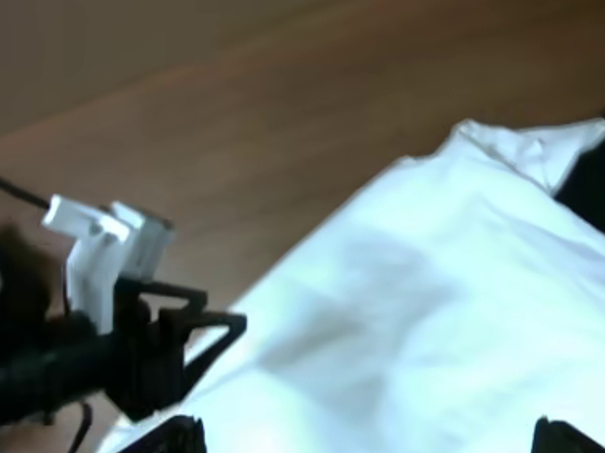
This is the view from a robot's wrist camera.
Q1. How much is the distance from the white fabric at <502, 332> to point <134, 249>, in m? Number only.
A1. 0.290

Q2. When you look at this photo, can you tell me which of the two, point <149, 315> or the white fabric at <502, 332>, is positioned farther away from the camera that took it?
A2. white fabric at <502, 332>

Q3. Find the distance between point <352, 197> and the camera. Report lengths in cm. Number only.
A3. 51.6

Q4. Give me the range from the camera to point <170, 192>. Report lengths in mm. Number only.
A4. 601

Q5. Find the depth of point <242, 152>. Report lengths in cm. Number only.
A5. 58.2

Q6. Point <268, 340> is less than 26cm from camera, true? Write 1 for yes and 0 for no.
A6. 0

